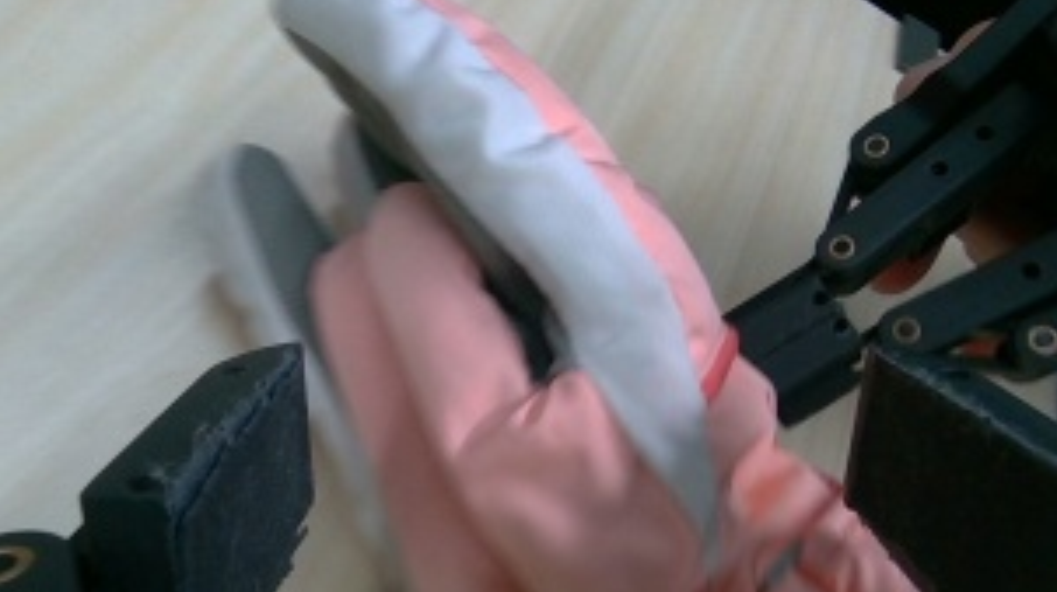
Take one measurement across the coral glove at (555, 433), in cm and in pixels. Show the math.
True size ≈ 7.9 cm
Opposite edges: (396, 545), (720, 318)
Size in the image = √((720 − 396)² + (545 − 318)²) = 396 px
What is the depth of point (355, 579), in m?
0.17
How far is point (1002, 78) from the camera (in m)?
0.15
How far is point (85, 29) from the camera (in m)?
0.21
